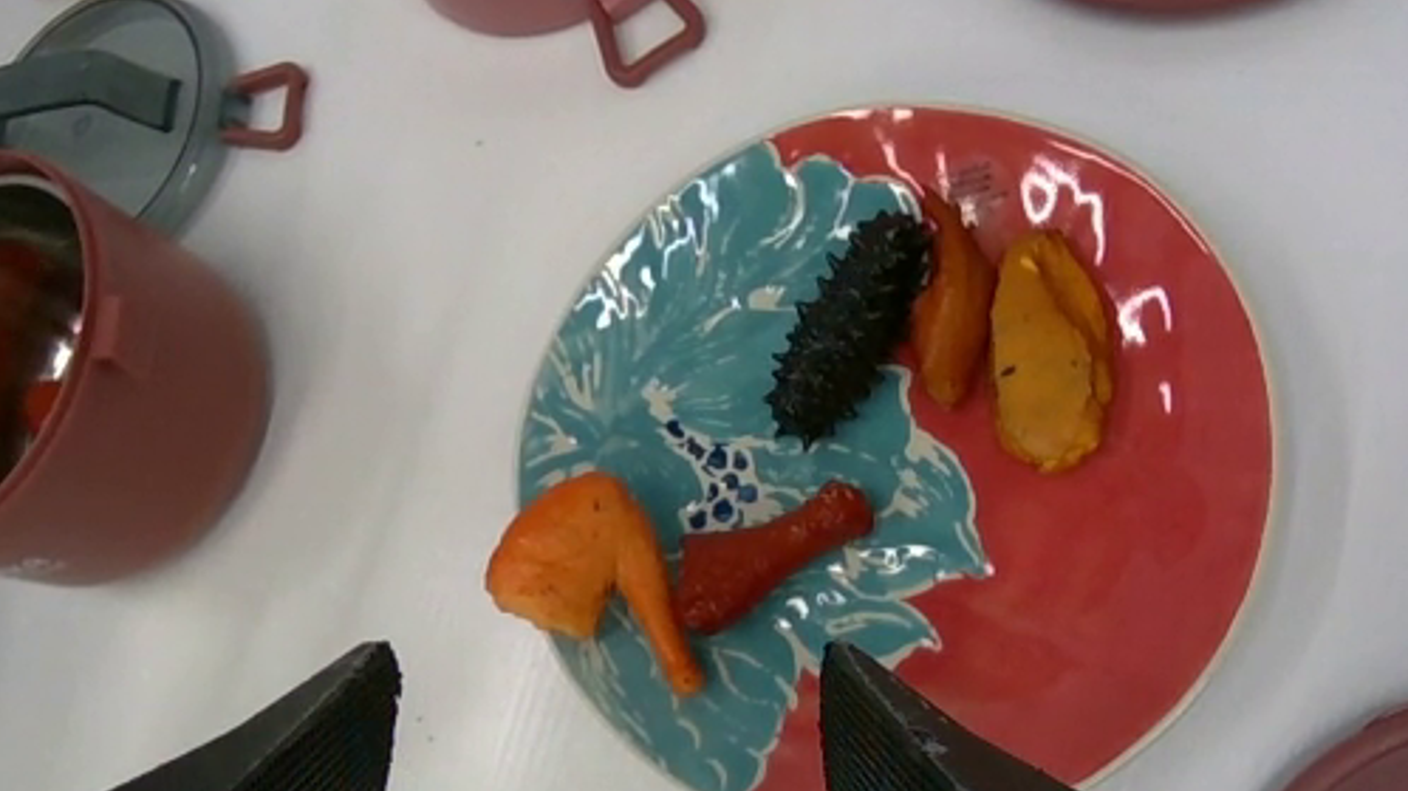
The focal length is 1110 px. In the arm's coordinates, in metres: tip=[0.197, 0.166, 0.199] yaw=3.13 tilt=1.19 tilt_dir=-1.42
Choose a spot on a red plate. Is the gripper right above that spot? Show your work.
Red plate: at (1095, 628)
Going straight down, the gripper lands at: (856, 750)
Error right in the image ~ 0.068 m
Error up in the image ~ 0.029 m
Image right, in the arm's axes = (cos(yaw), sin(yaw)) = (cos(3.13), sin(3.13)) = (-1.000, 0.012)
Image up, in the arm's axes = (-sin(yaw), cos(yaw)) = (-0.012, -1.000)
Move = error right * image right + error up * image up = 0.068 * (-1.000, 0.012) + 0.029 * (-0.012, -1.000) = (-0.068, -0.028) m
Target = tip + move = (0.197, 0.166) + (-0.068, -0.028) = (0.129, 0.138) m
Distance to move = sqrt((-0.068)**2 + (-0.028)**2) = 0.074 m
Lined up (within 0.02 m)? 0.074 >= 0.02, so no
